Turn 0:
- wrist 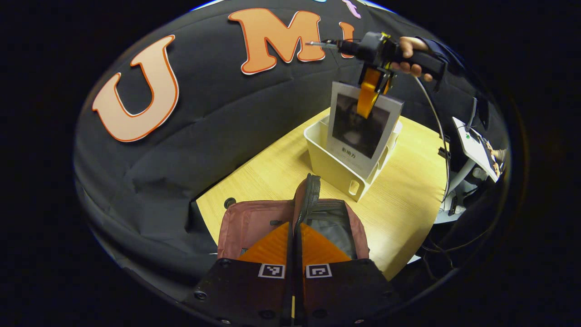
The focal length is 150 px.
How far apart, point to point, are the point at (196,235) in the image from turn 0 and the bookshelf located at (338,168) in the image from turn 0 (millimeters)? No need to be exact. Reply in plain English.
~598 mm
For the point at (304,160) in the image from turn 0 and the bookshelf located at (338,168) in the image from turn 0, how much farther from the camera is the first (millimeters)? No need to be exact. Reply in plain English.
About 200 mm further away.
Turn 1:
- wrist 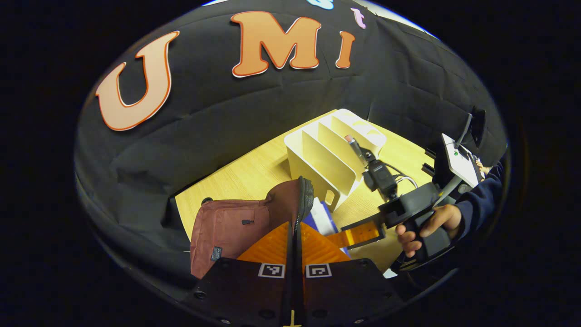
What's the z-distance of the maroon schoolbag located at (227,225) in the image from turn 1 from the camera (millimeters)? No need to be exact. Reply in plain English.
325 mm from the camera.
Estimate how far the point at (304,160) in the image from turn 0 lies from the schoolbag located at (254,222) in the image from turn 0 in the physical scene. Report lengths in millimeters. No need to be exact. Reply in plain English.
Close to 350 mm.
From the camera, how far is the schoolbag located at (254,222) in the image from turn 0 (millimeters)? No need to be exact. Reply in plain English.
Somewhere near 349 mm.
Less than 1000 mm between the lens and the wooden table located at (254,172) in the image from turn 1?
yes
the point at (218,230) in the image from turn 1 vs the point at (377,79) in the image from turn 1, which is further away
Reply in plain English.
It's the point at (377,79) in the image from turn 1.
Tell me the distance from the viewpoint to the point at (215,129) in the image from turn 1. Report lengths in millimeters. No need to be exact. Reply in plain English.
438 mm or so.
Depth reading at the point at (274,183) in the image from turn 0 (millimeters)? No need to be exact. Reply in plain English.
I'd estimate 547 mm.
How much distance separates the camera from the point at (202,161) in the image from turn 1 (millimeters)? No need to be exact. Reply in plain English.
Its depth is about 497 mm.
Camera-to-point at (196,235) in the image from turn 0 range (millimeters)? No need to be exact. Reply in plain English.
Depth: 432 mm.
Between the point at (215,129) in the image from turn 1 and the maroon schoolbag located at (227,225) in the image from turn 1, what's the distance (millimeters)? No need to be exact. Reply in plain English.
Best guess: 351 mm.
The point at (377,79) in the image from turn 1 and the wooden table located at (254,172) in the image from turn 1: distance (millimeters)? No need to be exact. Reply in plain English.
Estimated: 1276 mm.
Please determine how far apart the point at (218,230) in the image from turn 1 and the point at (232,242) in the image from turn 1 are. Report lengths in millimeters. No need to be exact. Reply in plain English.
I'd say 53 mm.
